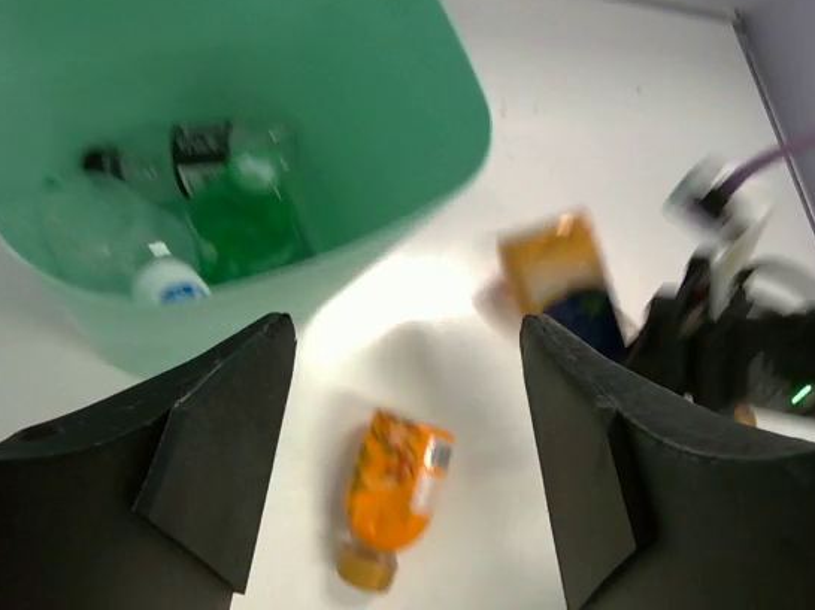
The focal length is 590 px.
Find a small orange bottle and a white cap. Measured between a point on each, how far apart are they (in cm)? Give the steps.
Small orange bottle: pixel (402, 464), depth ≈ 39.7 cm
White cap: pixel (166, 281), depth ≈ 25.2 cm
Offset across the image ≈ 16.1 cm
Depth offset = 39.7 − 25.2 = 14.5 cm
Straight-line distance = √(offset across the image² + depth offset²) = √(16.1² + 14.5²) = 21.7 cm
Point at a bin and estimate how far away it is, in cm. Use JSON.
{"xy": [111, 14], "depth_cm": 32.6}
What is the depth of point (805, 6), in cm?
83.9
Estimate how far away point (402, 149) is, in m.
0.336
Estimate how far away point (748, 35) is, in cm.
90.0
